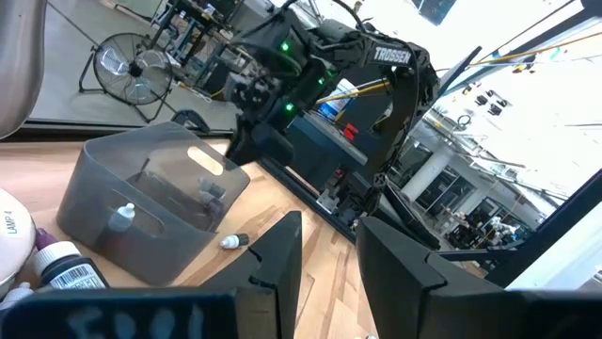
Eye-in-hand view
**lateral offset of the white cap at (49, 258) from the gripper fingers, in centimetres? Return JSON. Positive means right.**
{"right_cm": -17.4}

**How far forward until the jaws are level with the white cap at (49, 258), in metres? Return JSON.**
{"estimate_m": 0.067}

